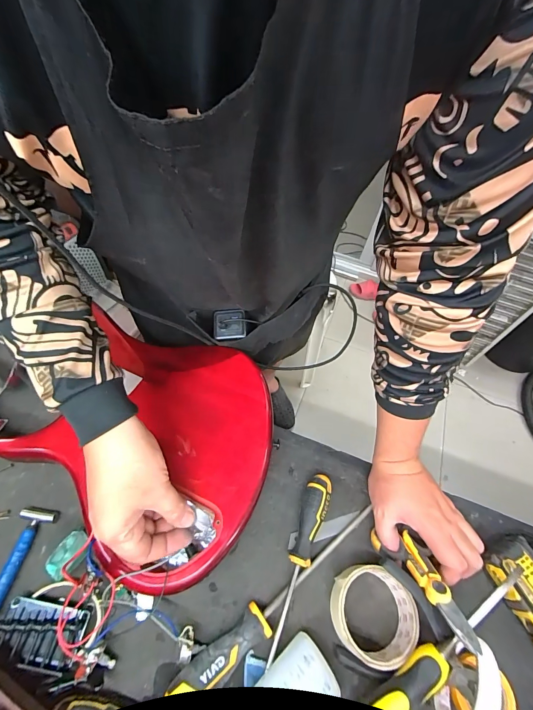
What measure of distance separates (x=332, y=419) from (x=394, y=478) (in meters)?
0.935

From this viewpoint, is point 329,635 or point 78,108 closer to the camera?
point 78,108

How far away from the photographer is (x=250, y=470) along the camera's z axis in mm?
385

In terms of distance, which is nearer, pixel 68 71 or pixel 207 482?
pixel 68 71

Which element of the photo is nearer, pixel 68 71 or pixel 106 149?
pixel 68 71

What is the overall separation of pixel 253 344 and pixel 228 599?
1.138ft

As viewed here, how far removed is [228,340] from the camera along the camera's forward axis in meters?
0.488

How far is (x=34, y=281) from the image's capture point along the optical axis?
28.0 centimetres

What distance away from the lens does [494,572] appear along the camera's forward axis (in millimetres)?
379

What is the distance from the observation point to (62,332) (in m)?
0.280

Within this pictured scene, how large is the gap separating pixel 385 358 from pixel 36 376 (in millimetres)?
350

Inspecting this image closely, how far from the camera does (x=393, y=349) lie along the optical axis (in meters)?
0.348

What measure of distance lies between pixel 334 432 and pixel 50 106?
129.1 centimetres

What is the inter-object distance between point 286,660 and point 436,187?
450 mm

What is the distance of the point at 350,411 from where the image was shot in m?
1.330

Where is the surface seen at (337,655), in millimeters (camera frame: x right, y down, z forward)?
(77, 328, 342)

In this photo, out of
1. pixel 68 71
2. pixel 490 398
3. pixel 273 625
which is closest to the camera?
pixel 68 71

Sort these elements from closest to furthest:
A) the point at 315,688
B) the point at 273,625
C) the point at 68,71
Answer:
1. the point at 68,71
2. the point at 315,688
3. the point at 273,625

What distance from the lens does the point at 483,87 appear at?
0.173 meters

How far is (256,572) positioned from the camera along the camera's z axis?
0.378 m

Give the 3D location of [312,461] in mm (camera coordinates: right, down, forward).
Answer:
(68, 157, 461)

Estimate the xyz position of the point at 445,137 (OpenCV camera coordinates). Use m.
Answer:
(0.116, -0.141, 0.203)

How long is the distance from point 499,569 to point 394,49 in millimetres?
505
